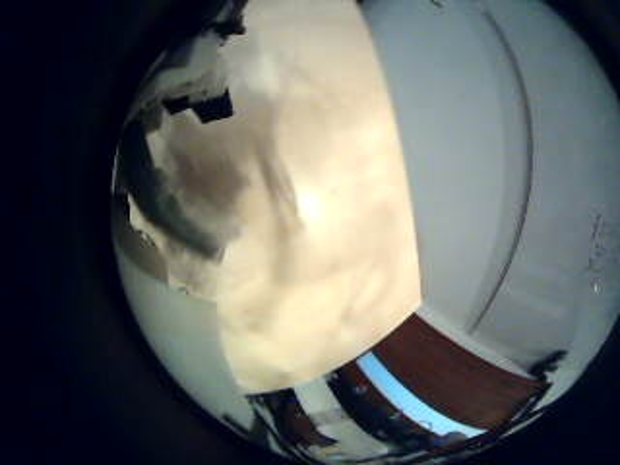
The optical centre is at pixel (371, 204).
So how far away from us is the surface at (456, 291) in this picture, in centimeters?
About 80.8 cm.
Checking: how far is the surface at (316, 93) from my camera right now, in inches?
About 4.2 in.
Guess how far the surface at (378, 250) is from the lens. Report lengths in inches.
About 7.2 in.
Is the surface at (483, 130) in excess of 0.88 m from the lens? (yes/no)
No.
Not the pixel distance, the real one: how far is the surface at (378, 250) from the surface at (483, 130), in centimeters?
About 54.0 cm.
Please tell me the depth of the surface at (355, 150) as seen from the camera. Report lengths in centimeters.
About 14.0 cm.
